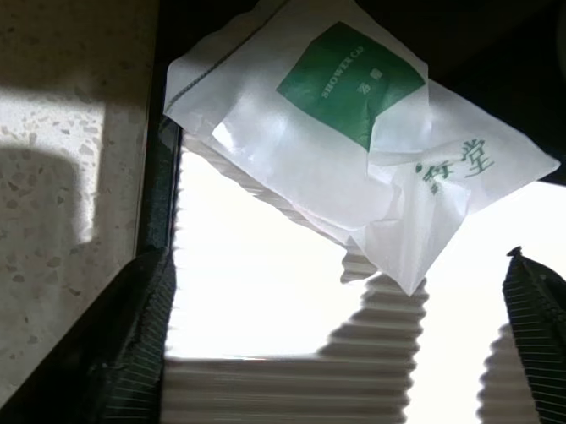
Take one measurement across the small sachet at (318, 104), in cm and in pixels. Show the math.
True span ≈ 8.8 cm
Edges: (223, 29), (463, 219)
Apparent span = √((463 - 223)² + (219 - 29)²) = 306 px
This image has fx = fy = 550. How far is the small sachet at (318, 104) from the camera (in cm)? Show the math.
Depth = focal length · true span / apparent span = 550 · 8.8 / 306 = 15.8 cm
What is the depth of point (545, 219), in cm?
20.6
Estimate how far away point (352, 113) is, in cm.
15.2
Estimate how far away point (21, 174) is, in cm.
20.8
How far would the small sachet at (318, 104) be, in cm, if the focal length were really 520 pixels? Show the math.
Depth = focal length · true span / apparent span = 520 · 8.8 / 306 = 15.0 cm
